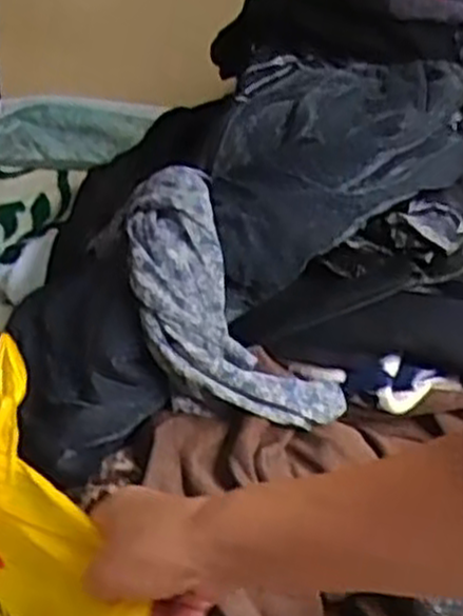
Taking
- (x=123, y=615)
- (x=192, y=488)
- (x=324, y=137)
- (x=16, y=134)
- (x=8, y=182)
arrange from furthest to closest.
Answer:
(x=16, y=134), (x=8, y=182), (x=324, y=137), (x=192, y=488), (x=123, y=615)

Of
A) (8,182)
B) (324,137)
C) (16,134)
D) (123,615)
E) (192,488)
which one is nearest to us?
(123,615)

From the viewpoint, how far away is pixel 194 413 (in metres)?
0.80

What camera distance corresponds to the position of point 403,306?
2.802ft

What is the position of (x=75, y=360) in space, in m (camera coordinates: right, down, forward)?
(-0.149, 0.051, 0.798)

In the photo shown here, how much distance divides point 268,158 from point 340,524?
510 millimetres

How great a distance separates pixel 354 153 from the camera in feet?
2.58

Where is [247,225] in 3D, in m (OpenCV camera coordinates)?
(0.014, -0.075, 0.760)

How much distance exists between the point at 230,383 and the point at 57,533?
0.919 feet

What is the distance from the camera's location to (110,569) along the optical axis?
0.43m

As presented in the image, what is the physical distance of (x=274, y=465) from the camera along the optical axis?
0.76 m

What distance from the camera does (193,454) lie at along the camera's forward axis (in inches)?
29.35

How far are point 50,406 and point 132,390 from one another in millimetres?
86

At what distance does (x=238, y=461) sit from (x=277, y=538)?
1.116 ft

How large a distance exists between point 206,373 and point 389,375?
19.5 cm

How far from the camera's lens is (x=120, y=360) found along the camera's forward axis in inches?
30.56

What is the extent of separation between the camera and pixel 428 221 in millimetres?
833

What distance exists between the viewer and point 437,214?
0.84 m

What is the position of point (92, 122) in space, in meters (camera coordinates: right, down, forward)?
(-0.279, -0.372, 1.674)

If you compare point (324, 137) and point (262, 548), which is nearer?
point (262, 548)

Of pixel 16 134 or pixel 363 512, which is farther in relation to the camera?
pixel 16 134

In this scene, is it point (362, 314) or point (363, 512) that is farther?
point (362, 314)

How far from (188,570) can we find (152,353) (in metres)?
0.36
